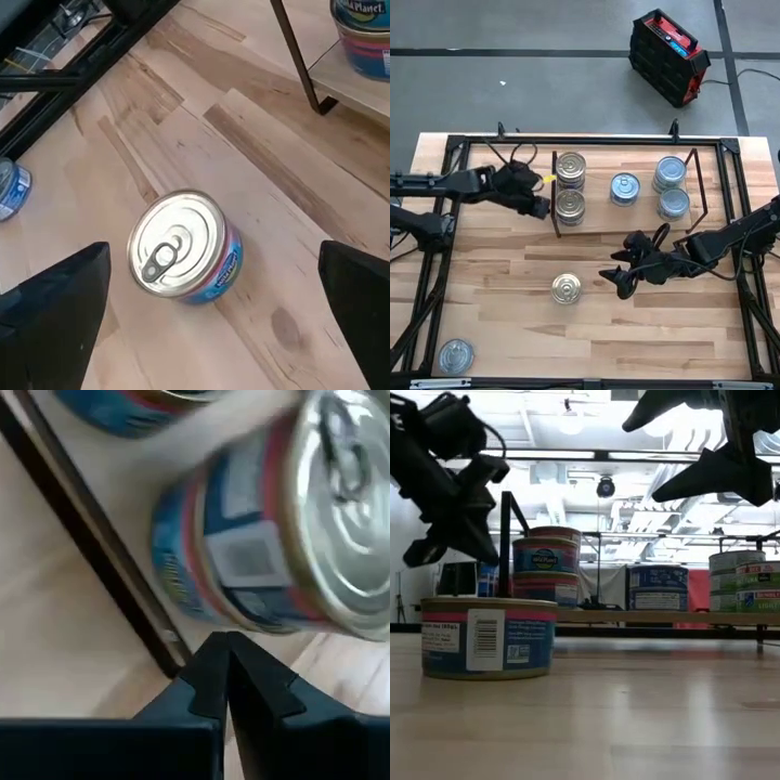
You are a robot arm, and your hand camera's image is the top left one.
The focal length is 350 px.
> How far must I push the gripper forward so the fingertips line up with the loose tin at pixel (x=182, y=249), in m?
0.126 m forward.
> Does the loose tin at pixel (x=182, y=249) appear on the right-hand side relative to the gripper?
no
